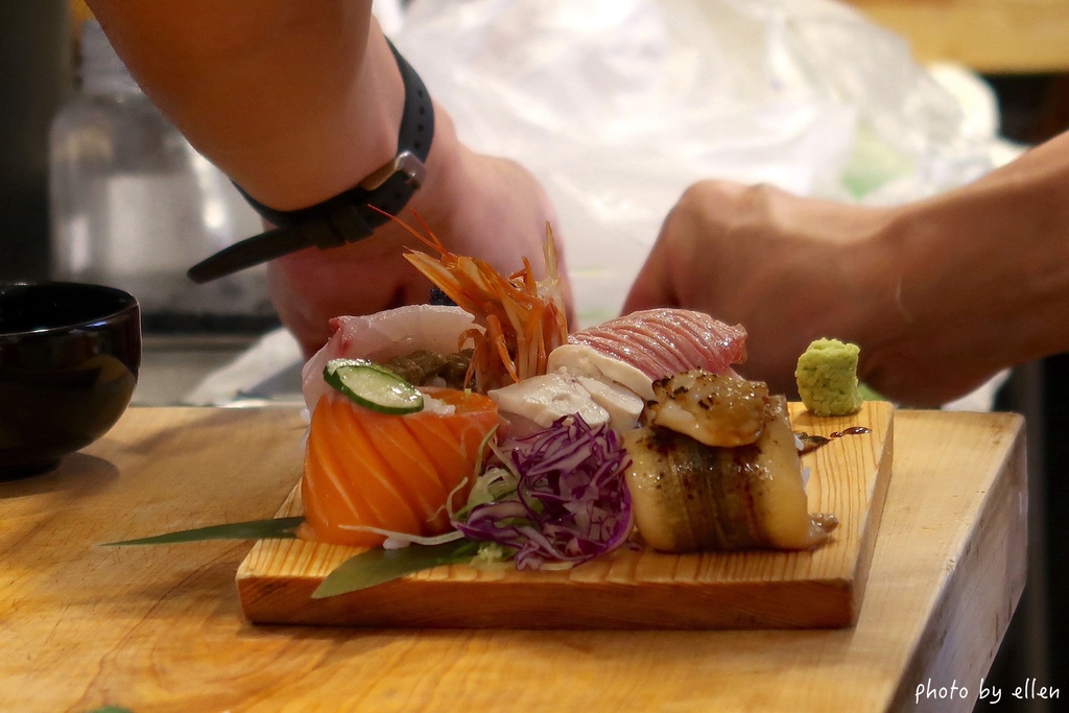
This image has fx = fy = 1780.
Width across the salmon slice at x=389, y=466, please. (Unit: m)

The true width of the salmon slice at x=389, y=466 is 0.074 m.

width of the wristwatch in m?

The breadth of the wristwatch is about 0.022 m.

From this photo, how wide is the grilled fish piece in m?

The physical width of the grilled fish piece comes out to 0.072 m.

